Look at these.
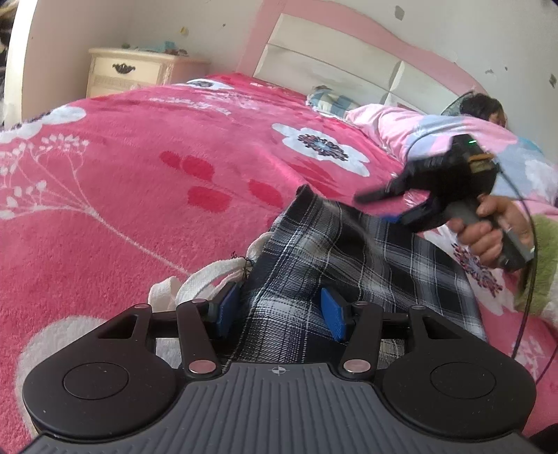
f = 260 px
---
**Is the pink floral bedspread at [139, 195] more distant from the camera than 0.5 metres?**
nope

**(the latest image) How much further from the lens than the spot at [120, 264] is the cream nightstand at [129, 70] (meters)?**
0.706

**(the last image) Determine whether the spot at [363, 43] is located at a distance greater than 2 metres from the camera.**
nope

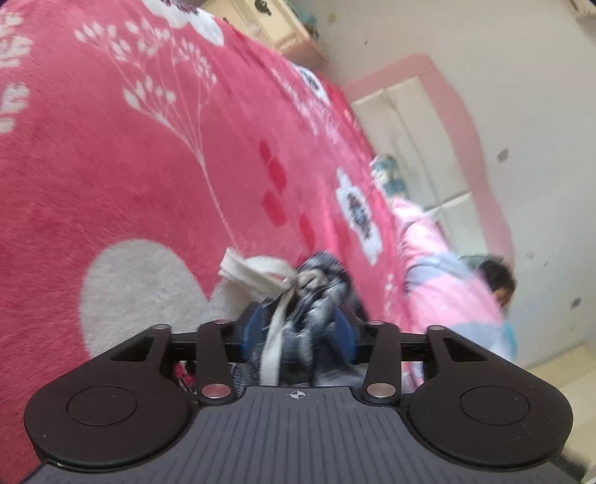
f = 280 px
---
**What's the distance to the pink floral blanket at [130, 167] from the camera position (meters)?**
0.162

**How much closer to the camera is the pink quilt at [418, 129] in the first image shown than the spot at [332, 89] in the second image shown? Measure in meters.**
0.385

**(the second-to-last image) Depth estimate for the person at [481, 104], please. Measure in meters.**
0.805

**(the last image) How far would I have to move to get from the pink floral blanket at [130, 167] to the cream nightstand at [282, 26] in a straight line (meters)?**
1.093

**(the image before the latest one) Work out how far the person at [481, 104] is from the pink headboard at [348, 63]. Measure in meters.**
0.650

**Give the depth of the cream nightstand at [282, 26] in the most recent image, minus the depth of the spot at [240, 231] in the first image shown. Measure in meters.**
0.643

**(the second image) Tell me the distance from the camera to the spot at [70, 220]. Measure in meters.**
0.116

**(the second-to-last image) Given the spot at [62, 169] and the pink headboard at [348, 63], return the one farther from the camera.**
pink headboard at [348, 63]

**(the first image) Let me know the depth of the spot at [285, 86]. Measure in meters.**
1.095

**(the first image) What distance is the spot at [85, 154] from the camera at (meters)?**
0.227

